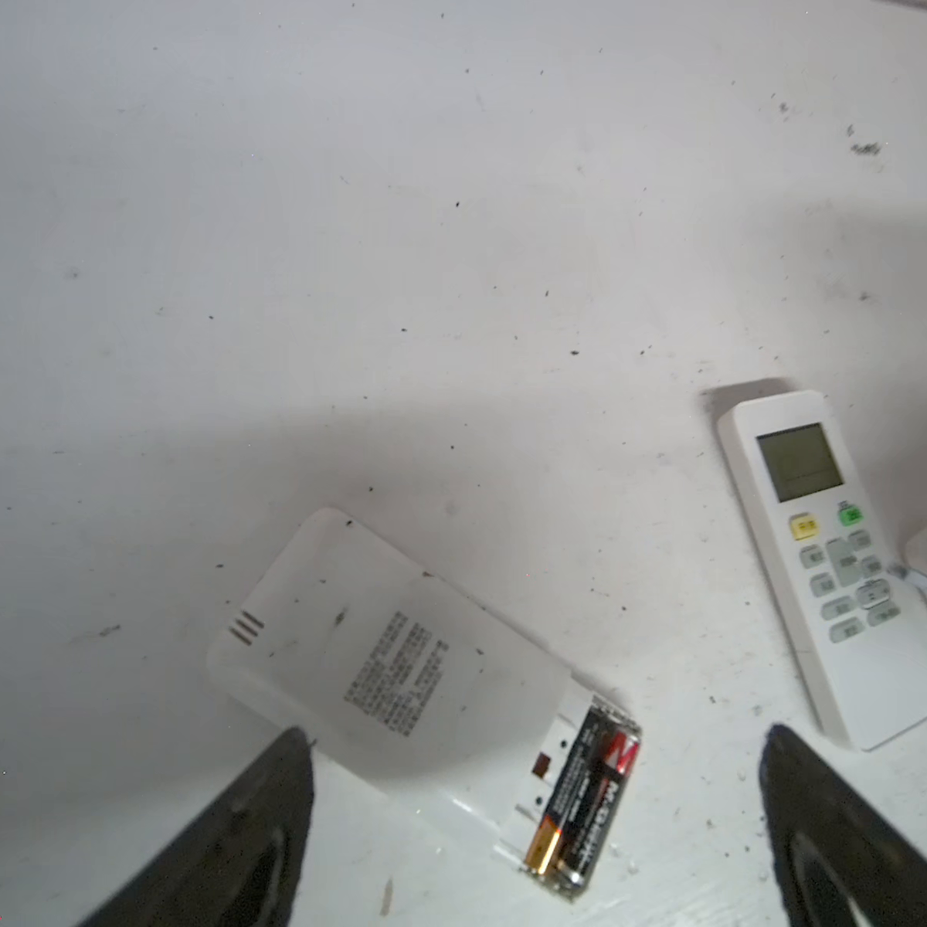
If you cropped rows off the bottom of the photo one at a time, which of the batteries at pixel (584, 801) or the face-up remote at pixel (831, 561) would disappear first? the batteries
Does dragging the face-up remote at pixel (831, 561) leftward take it away from the middle of the image? no
To crop this photo so the face-down remote at pixel (406, 666) is cut out but the batteries at pixel (584, 801) stays in, which side should be trimmed: left or right? left
If the picture were rotated 270 degrees clockwise, would the face-up remote at pixel (831, 561) appear below or above the face-down remote at pixel (406, 666)? above
